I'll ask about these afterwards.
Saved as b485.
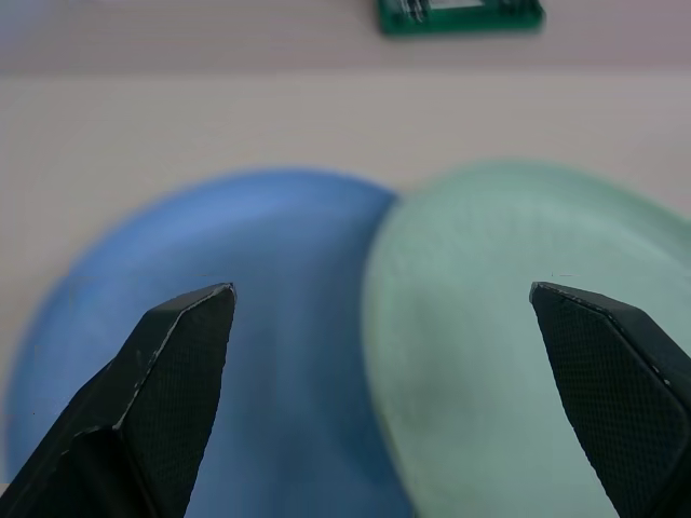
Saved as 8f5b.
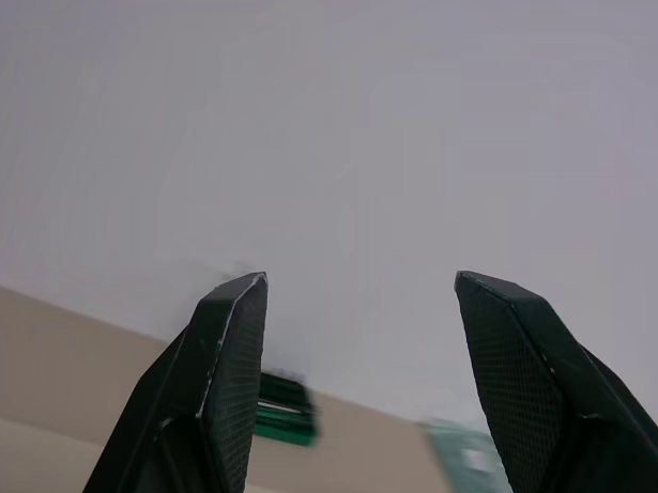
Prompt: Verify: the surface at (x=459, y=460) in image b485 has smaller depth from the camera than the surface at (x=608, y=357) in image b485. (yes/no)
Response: no

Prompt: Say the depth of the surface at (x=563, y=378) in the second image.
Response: Maybe 61 millimeters.

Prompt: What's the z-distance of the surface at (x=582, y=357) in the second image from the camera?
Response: That's 64 millimeters.

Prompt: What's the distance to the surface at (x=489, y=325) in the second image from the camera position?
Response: About 84 millimeters.

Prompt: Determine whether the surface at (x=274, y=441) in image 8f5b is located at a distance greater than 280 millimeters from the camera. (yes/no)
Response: yes

